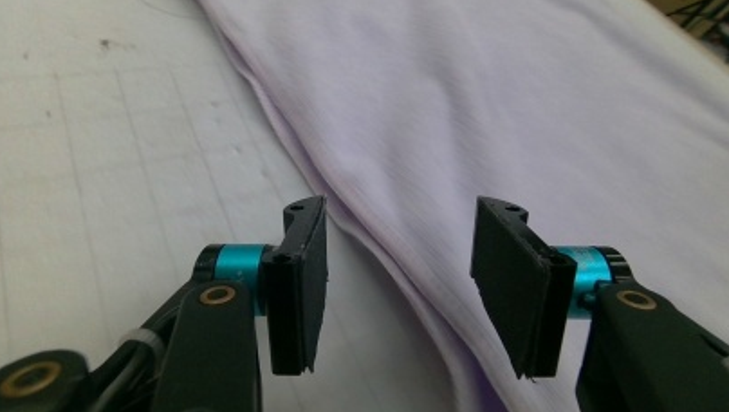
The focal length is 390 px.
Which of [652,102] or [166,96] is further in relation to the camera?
[652,102]

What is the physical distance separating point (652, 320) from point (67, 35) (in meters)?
0.211

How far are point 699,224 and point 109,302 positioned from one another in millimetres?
278

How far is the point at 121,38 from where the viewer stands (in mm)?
166

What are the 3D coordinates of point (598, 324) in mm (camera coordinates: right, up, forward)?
(41, -21, 67)

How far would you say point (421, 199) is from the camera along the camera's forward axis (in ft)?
0.508

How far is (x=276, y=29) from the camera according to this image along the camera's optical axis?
7.65 inches

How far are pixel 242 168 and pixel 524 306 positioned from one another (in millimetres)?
109

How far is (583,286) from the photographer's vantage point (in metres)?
0.075

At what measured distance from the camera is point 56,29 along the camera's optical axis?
6.20 inches

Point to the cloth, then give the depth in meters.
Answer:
(522, 111), 0.224 meters

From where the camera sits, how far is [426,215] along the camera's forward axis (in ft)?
0.487

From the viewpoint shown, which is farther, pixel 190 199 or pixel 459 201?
pixel 459 201

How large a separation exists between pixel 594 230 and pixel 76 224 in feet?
0.684

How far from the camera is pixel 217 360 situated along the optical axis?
0.174 feet

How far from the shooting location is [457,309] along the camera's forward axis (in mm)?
118

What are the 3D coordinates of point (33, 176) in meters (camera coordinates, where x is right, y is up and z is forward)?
(-0.104, 0.009, 0.121)

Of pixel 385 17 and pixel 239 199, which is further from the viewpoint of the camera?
pixel 385 17
